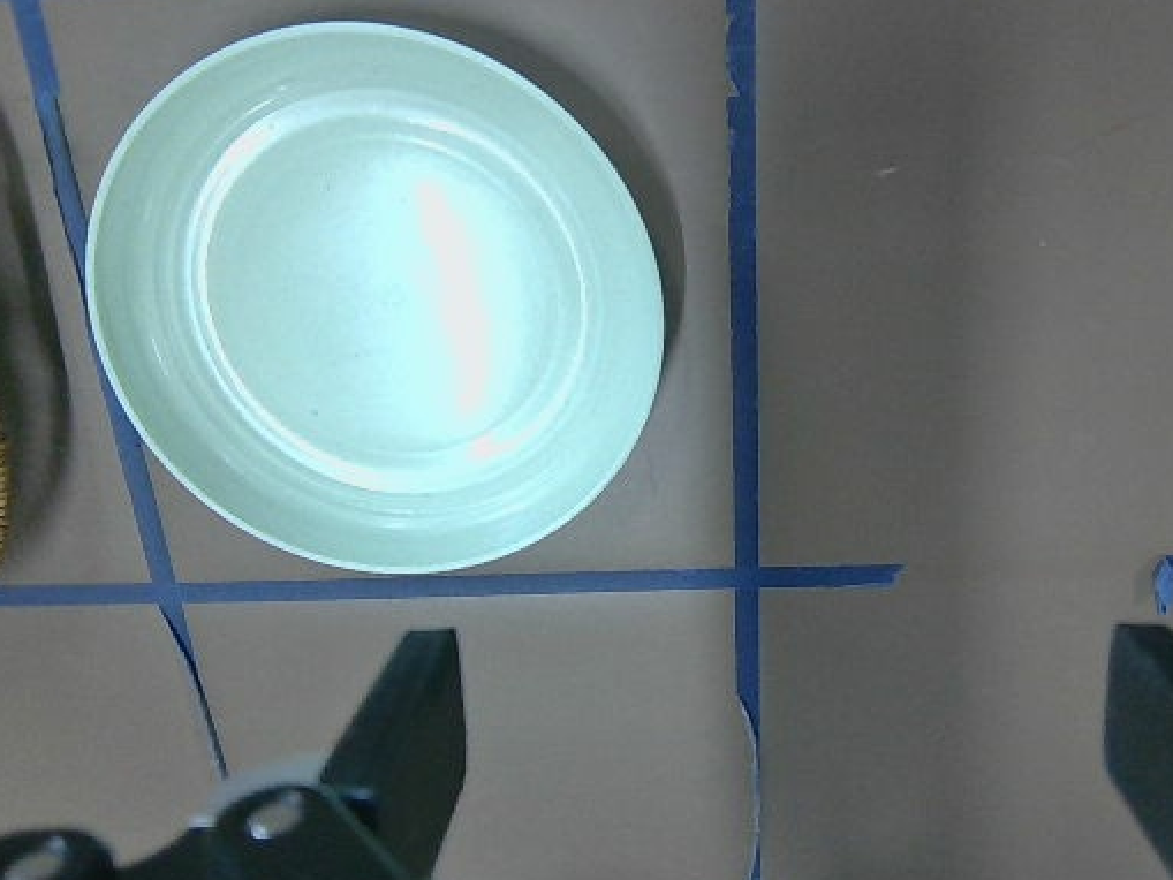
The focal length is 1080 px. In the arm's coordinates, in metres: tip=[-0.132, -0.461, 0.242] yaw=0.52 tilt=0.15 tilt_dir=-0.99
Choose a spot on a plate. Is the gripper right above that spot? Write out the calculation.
Plate: at (376, 298)
Going straight down, the gripper lands at: (742, 259)
Gap right in the picture ≈ -0.131 m
Gap up in the picture ≈ -0.010 m
Picture right, in the arm's axes = (cos(yaw), sin(yaw)) = (cos(0.52), sin(0.52)) = (0.868, 0.497)
Picture up, in the arm's axes = (-sin(yaw), cos(yaw)) = (-0.497, 0.868)
Move = gap right · picture right + gap up · picture up = -0.131 · (0.868, 0.497) + (-0.010) · (-0.497, 0.868) = (-0.109, -0.074) m
Goal = tip + move = (-0.132, -0.461) + (-0.109, -0.074) = (-0.241, -0.535) m
Length of the move = √((-0.109)² + (-0.074)²) = 0.132 m
Lined up (within 0.02 m)? 0.132 ≥ 0.02, so no
